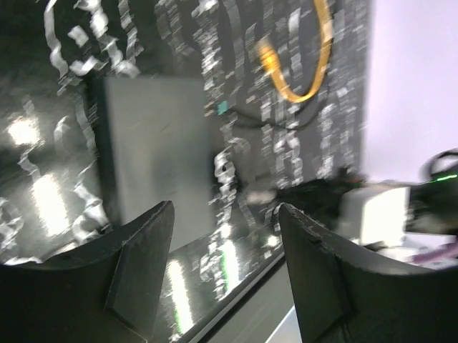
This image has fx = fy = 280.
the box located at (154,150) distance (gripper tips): 11 centimeters
